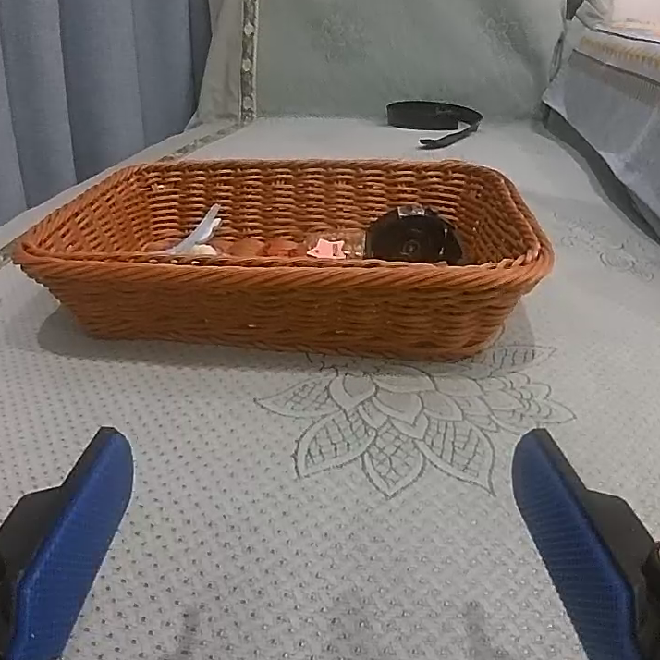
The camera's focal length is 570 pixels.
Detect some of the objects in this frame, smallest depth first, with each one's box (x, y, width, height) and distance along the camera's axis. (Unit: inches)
black round object: [366, 205, 97, 59]; 13.0 in
brown wicker basket: [14, 160, 539, 200]; 13.8 in
black belt: [386, 101, 97, 49]; 40.6 in

